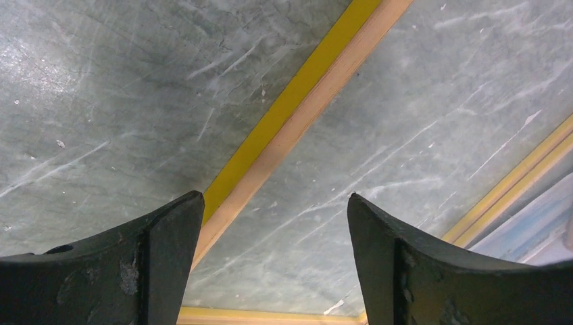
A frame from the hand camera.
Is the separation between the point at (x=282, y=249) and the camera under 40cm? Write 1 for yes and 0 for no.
1
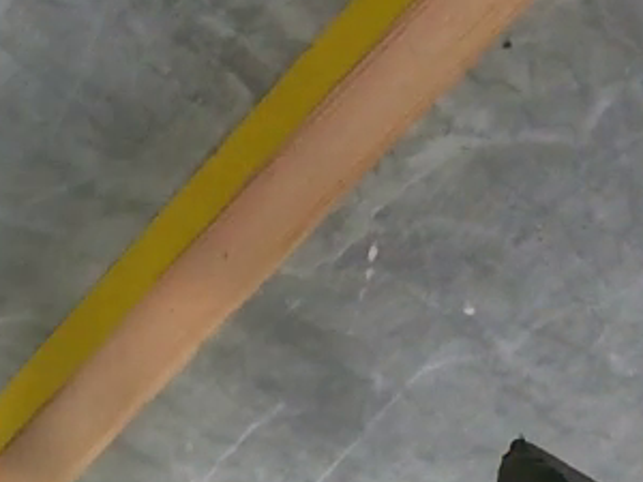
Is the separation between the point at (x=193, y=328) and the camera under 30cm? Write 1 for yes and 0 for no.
1
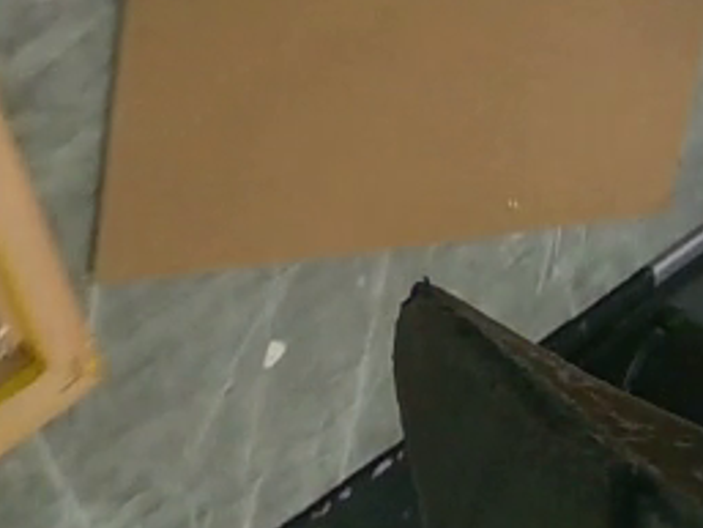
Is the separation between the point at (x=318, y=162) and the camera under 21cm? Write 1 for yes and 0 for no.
0
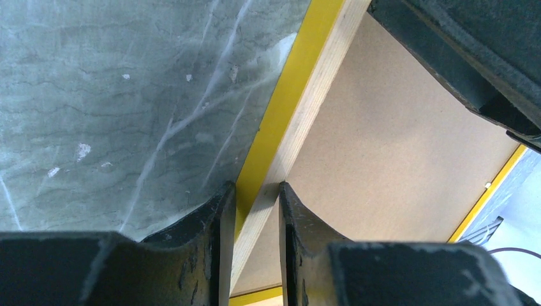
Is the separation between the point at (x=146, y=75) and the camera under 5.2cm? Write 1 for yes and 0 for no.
0
